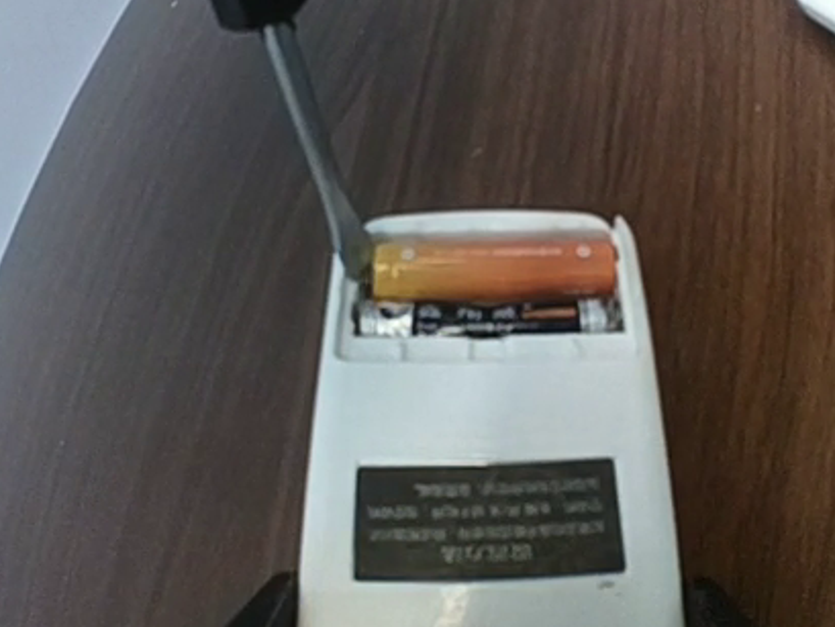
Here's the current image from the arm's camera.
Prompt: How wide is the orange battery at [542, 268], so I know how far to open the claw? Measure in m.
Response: approximately 0.01 m

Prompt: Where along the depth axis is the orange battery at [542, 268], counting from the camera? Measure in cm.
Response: approximately 12 cm

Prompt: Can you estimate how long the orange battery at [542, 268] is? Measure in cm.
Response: approximately 4 cm

